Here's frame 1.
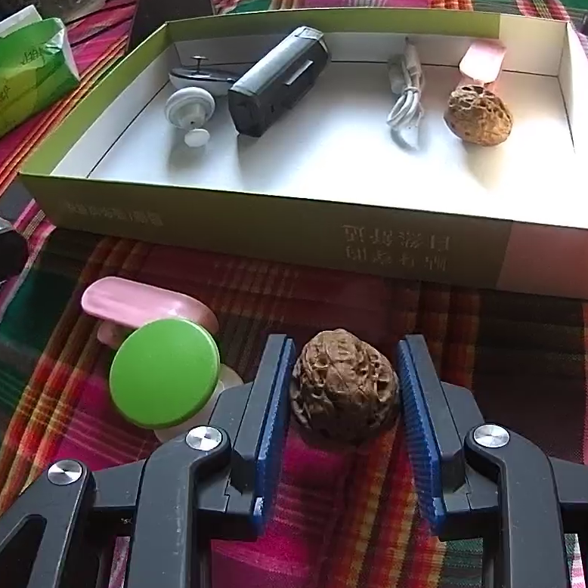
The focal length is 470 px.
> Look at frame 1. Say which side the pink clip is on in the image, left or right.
left
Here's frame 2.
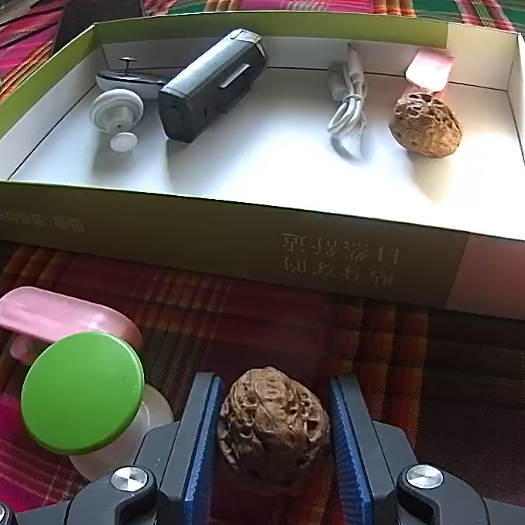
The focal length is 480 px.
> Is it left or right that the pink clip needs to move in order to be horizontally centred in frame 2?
right
